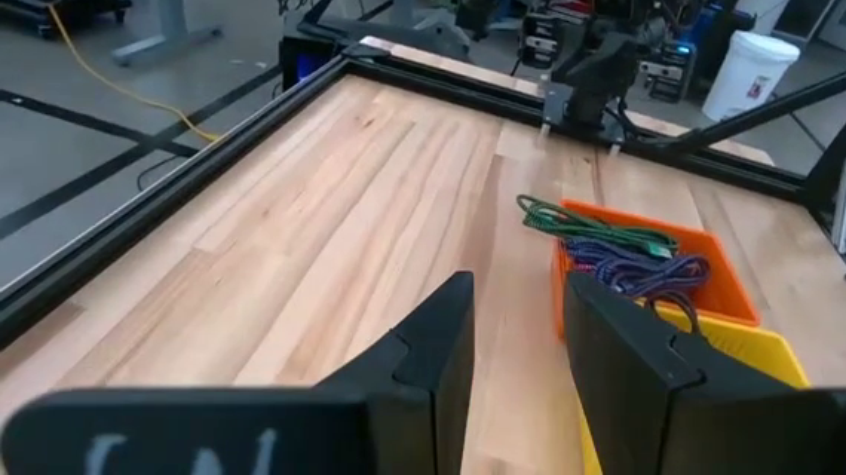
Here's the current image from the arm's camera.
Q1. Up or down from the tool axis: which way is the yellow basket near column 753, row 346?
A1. down

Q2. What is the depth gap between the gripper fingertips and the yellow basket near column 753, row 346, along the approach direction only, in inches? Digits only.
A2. 8

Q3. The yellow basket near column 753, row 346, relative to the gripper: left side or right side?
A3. right

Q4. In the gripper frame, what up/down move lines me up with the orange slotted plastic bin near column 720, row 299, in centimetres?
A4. down by 16

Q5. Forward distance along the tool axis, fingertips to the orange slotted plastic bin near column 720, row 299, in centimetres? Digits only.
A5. 27

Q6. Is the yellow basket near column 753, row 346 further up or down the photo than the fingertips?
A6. down

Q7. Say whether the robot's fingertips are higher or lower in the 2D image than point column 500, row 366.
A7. higher

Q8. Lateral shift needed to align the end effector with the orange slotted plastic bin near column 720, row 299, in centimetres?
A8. right by 20

